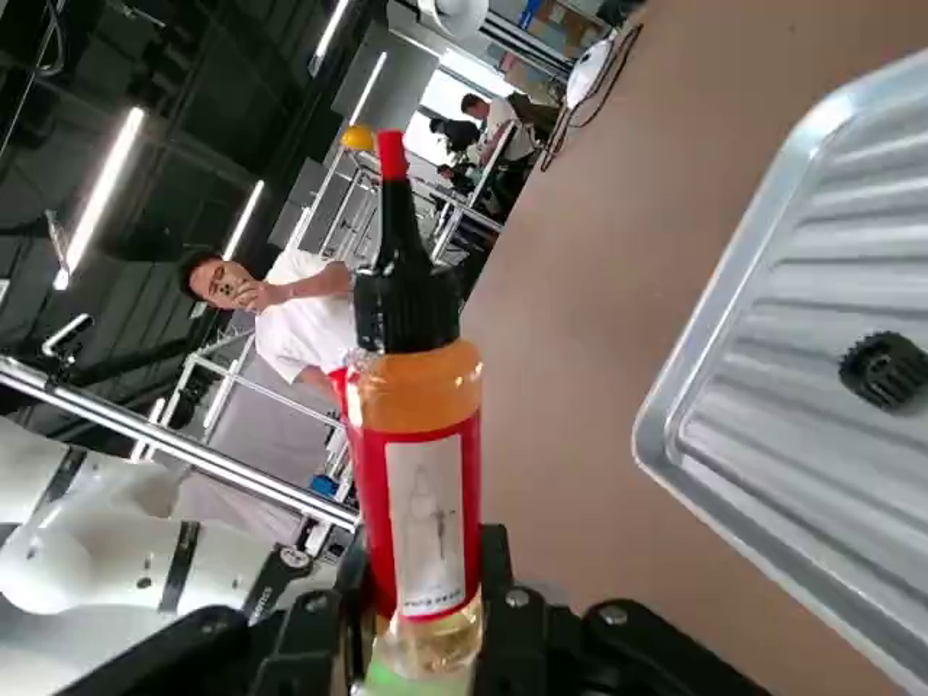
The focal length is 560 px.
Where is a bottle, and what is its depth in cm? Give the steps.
Position in the image: (413, 373)
Edges: (347, 404), (479, 404)
Apparent span = 479 − 347 = 132 px
Actual span ≈ 2.8 cm
Depth = focal length × actual span ÷ apparent span = 560 × 2.8 ÷ 132 = 11.9 cm
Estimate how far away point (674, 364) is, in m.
0.279
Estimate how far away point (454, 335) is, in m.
0.119
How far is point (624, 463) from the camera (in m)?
0.308
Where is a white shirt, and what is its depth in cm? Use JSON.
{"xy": [305, 332], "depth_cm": 200.5}
